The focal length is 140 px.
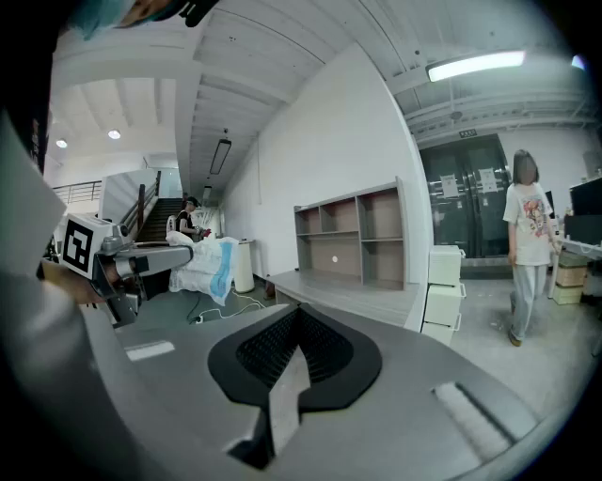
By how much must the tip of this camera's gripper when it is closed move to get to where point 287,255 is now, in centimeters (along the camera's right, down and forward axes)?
(-16.4, 16.1, 153.3)

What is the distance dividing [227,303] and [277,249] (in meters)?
0.943

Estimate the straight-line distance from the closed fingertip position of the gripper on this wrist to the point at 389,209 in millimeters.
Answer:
883

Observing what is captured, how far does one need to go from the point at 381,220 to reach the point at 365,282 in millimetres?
404

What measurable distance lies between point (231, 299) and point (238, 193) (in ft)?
7.686

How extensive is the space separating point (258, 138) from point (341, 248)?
239.6 centimetres

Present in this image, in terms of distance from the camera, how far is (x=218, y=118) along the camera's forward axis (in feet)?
5.381

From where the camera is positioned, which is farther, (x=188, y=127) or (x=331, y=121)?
(x=188, y=127)

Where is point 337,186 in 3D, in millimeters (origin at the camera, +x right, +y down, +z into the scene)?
(274, -392, 1053)

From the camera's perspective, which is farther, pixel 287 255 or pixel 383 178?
pixel 287 255

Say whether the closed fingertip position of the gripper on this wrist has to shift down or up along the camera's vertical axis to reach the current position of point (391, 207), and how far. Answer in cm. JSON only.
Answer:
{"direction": "up", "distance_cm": 23.1}

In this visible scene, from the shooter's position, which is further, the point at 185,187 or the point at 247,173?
the point at 185,187

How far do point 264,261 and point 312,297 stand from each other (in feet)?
5.085

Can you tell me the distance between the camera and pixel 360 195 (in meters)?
0.806

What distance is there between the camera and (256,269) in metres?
2.417

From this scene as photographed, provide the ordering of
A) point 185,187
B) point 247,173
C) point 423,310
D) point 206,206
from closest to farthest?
point 423,310
point 247,173
point 185,187
point 206,206

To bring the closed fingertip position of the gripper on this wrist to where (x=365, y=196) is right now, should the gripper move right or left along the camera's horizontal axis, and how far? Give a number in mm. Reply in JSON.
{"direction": "right", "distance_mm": 402}

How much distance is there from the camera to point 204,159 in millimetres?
2593

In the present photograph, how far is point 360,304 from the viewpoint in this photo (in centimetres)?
57.3

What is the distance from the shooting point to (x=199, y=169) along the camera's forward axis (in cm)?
295.6

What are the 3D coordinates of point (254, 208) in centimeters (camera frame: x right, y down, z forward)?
(-80.6, -48.7, 231.6)

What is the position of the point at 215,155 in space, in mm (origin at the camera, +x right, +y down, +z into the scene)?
(-1499, -1419, 2055)

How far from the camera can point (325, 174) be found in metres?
1.128

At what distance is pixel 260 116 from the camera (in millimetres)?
1779

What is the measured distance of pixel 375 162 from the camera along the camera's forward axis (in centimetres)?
80.3

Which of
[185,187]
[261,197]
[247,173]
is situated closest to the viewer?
[261,197]

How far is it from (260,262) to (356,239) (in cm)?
173.9
